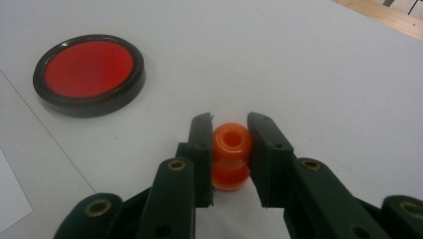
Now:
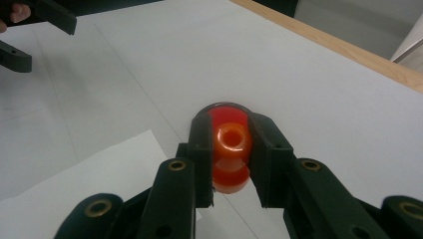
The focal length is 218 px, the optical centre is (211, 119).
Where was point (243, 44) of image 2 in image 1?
out of view
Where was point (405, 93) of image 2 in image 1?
[335, 9]
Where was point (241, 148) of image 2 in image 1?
moved
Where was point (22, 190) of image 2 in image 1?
out of view
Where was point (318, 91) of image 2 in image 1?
[234, 14]
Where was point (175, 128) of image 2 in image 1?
[14, 82]
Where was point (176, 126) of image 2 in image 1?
[16, 78]
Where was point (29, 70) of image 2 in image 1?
moved
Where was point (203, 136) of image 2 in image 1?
on the gripper
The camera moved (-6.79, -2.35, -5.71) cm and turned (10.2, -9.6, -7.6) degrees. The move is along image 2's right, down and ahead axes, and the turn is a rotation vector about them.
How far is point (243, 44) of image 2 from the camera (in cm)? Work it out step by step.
In image 1: out of view, so can't triangulate
Estimated depth ≈ 36.0 cm
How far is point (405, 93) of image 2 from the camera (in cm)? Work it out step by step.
In image 1: (335, 9)
Lens distortion: small
With the camera's turn undone = (335, 9) rotated by (-10.2, 9.6, 7.6) degrees = (390, 64)
Shift in y = 64 - 93 = -29 px
Pixels from centre = 64 - 119 = -55 px
Depth = (focal length × move down - pixels from centre × move ahead) / shift = (218 × (-2.35) - (-55) × (-5.71)) / (-29) = (-512.3 - 314.05) / (-29) = -826.35 / (-29) = 28.5 cm
